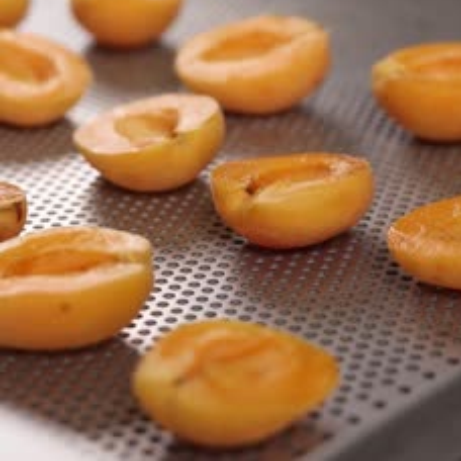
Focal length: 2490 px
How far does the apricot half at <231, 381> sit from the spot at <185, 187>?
15.4 cm

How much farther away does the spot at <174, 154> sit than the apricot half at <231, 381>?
13.2 cm

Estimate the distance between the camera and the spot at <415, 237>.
64.1 cm

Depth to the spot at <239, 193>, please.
66.2 cm

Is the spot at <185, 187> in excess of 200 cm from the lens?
No

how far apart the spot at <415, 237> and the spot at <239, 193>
5.1 cm

